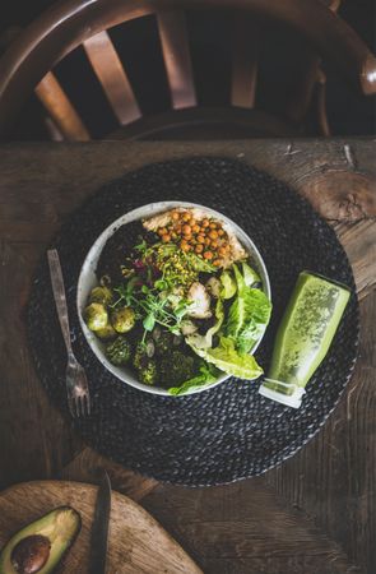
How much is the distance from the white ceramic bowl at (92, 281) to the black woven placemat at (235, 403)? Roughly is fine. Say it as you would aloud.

Twenty-two centimetres.

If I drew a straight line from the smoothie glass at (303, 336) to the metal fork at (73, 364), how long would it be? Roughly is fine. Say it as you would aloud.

Twenty-seven centimetres.

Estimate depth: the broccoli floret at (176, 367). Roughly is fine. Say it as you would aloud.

One hundred seven centimetres.

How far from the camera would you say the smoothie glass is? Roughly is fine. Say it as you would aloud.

One hundred eight centimetres.

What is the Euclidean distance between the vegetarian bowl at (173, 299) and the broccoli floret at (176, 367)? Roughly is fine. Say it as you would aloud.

Eight centimetres.

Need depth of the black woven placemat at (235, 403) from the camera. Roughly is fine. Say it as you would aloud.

One hundred ten centimetres.

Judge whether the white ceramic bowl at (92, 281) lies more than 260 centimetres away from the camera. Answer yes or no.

No.

